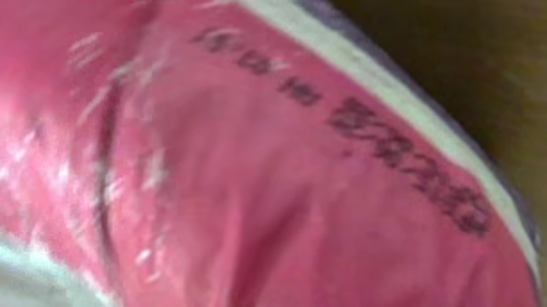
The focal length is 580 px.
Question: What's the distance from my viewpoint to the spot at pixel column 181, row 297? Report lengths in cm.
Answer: 6.2

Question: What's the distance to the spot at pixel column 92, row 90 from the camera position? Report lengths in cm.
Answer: 6.8

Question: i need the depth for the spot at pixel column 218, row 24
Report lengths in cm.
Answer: 6.9

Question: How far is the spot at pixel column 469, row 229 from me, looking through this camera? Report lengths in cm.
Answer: 6.4

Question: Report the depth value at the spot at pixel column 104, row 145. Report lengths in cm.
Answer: 6.6

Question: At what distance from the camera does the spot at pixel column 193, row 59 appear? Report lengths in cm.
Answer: 6.8

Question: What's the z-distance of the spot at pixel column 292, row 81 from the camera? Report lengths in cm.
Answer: 6.7

